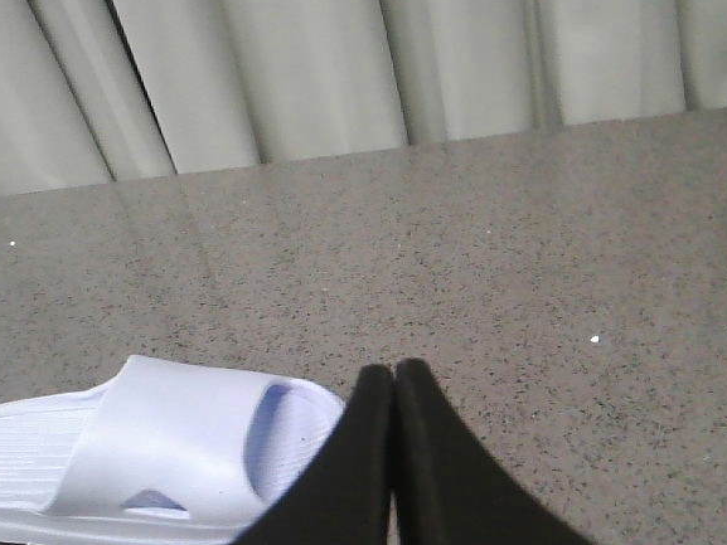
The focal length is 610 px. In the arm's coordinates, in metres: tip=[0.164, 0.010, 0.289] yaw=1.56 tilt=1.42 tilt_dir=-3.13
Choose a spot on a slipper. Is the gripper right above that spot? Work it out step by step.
Slipper: pixel (153, 455)
Going straight down, the gripper lands: below the image
Gap right in the image ≈ -0.131 m
Gap up in the image ≈ 0.115 m
Image right, in the arm's axes = (cos(yaw), sin(yaw)) = (cos(1.56), sin(1.56)) = (0.011, 1.000)
Image up, in the arm's axes = (-sin(yaw), cos(yaw)) = (-1.000, 0.011)
Move = gap right * image right + gap up * image up = -0.131 * (0.011, 1.000) + 0.115 * (-1.000, 0.011) = (-0.116, -0.130) m
Goal = tip + move = (0.164, 0.010) + (-0.116, -0.130) = (0.048, -0.120) m
Length of the move = sqrt((-0.116)^2 + (-0.130)^2) = 0.174 m
Lined up (within 0.02 m)? 0.174 >= 0.02, so no
